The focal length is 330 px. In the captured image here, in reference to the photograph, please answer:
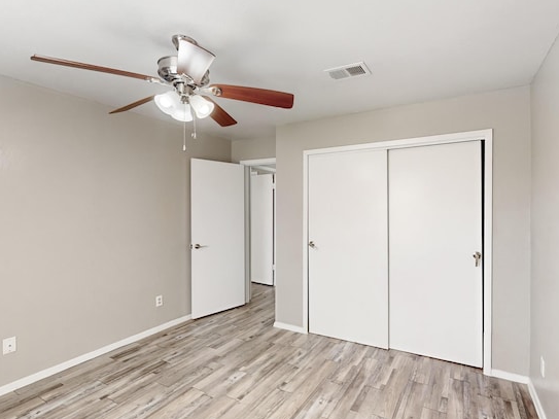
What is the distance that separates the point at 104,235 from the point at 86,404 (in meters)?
1.41

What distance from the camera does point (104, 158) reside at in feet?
9.90

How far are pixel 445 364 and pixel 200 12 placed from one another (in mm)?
3293

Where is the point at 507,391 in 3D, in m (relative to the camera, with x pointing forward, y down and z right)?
(2.59, 1.38, 1.72)

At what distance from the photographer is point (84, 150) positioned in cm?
285

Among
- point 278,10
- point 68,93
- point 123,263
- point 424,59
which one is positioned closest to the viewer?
point 278,10

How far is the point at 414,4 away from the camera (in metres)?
1.60

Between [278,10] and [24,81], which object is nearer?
[278,10]

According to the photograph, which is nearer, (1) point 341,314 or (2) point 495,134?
(2) point 495,134

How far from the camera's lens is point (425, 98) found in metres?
2.95

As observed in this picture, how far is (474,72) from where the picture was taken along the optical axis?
7.94ft

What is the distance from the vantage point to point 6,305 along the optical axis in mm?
2318

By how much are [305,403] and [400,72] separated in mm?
2469

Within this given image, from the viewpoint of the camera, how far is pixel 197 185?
12.9ft

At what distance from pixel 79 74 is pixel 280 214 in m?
2.35

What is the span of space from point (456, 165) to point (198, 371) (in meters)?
2.87

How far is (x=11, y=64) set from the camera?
2115mm

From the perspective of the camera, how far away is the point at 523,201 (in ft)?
8.88

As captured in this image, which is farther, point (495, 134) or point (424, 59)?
point (495, 134)

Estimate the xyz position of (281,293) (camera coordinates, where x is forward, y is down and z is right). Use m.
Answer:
(3.81, 0.98, 0.01)

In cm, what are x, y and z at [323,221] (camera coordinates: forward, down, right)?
(358, 13, 47)

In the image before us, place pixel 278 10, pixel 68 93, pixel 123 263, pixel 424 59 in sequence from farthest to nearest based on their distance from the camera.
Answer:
pixel 123 263, pixel 68 93, pixel 424 59, pixel 278 10

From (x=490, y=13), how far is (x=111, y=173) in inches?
122
